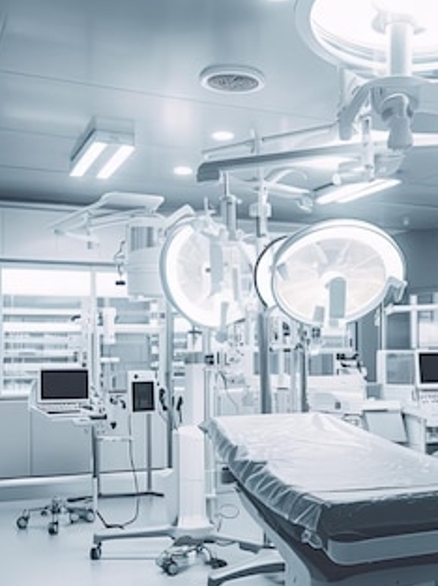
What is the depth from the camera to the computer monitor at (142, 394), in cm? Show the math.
Opposite edges: (144, 373), (144, 414)
Real span across the line of sight ≈ 29.9 cm
Span in the image = 414 − 373 = 41 px
Focal length ≈ 770 px
Distance from the camera = focal length × real span / span in the image = 770 × 29.9 / 41 = 561.5 cm
